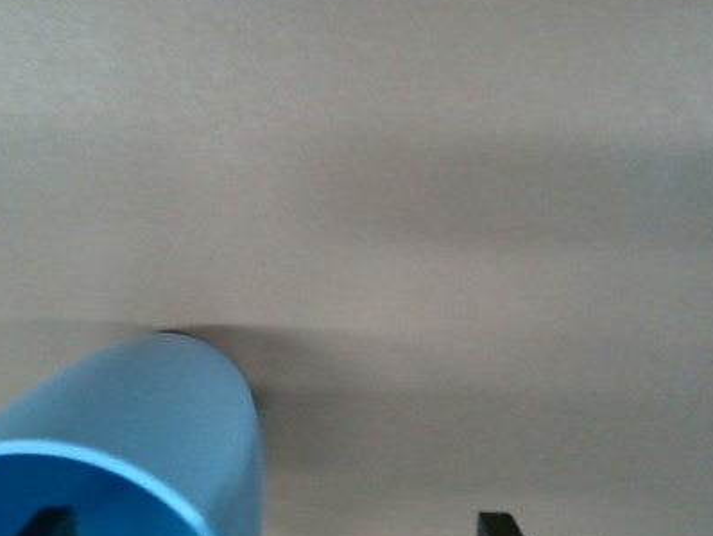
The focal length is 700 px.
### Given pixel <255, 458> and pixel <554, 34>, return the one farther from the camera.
pixel <554, 34>

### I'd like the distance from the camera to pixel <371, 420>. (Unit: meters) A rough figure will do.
0.23 m

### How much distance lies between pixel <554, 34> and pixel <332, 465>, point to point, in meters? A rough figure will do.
0.15 m

